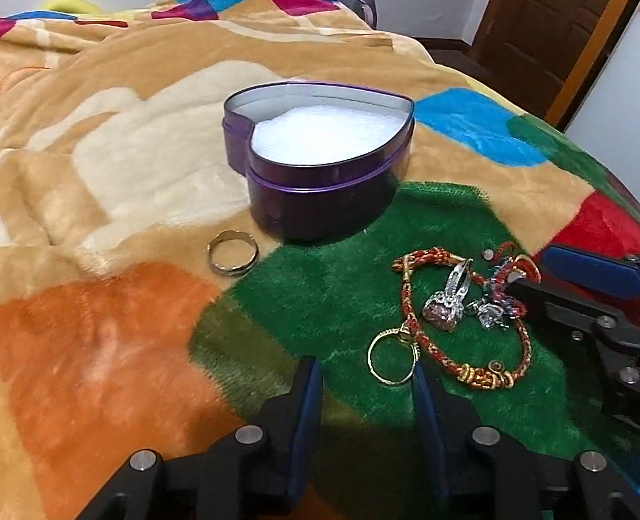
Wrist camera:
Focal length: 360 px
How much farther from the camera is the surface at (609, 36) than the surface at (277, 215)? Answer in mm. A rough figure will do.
481
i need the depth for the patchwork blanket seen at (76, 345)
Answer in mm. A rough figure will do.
103
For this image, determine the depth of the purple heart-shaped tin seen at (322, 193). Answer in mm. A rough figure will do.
134
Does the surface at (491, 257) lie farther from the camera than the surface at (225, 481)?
Yes.
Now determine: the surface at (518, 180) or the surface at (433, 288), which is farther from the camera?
surface at (518, 180)
